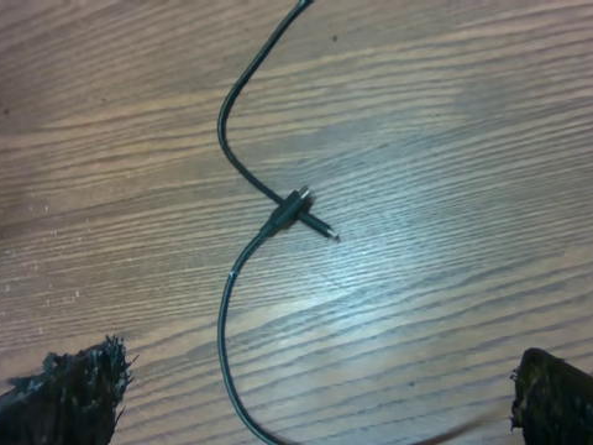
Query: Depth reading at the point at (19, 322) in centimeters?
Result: about 28.7 cm
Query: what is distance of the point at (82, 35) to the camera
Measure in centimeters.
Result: about 33.0 cm
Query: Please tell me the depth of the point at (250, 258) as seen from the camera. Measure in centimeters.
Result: about 26.2 cm
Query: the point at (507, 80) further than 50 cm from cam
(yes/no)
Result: no
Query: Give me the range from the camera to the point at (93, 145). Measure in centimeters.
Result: about 30.5 cm
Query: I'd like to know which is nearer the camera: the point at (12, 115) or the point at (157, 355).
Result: the point at (157, 355)
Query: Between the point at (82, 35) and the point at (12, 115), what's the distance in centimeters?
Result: about 8.3 cm
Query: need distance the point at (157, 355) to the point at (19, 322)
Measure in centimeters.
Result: about 10.6 cm
